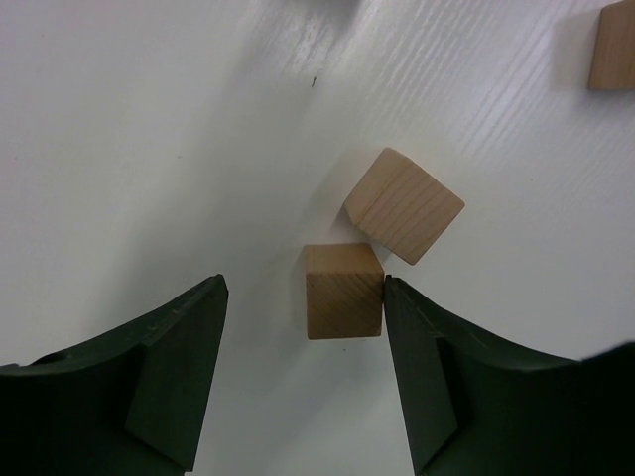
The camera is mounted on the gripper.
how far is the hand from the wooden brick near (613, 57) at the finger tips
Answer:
14.3cm.
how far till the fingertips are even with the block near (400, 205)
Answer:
1.5cm.
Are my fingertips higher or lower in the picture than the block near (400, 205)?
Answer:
Lower.
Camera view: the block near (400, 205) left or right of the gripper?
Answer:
Right.
